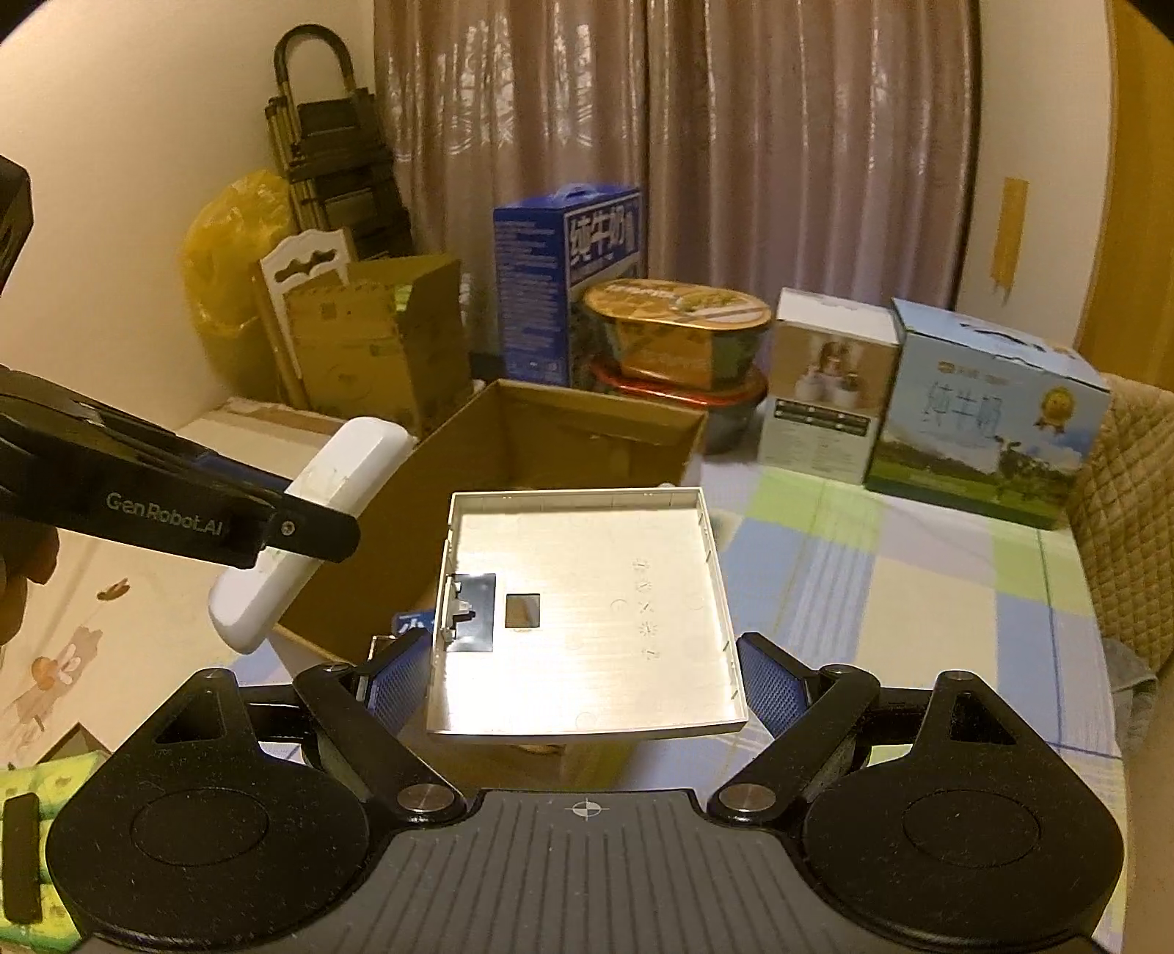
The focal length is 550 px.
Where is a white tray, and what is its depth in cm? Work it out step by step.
Position in the image: (629, 650)
Edges: (437, 619), (728, 611)
Size in pixels = sqrt((728 - 437)**2 + (619 - 611)**2) = 291 px
Actual size ~ 8.0 cm
Distance = focal length * actual size / size in pixels = 550 * 8.0 / 291 = 15.1 cm
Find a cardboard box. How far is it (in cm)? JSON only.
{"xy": [992, 422], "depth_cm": 46.6}
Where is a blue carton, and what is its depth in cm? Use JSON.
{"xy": [560, 243], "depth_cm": 53.3}
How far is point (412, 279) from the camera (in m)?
1.12
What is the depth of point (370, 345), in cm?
117.9
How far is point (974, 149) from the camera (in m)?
0.87
